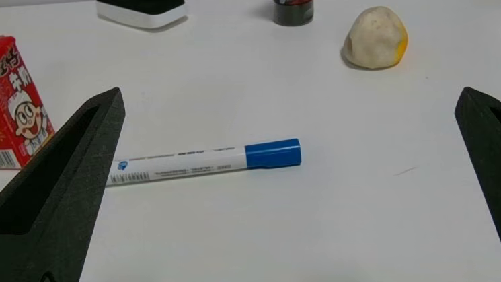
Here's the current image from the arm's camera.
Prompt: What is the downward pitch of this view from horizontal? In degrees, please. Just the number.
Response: 40

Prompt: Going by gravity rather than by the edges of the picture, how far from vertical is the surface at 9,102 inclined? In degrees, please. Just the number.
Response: 0

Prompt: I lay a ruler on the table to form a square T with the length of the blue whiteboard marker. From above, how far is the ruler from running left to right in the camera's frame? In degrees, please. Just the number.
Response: 89

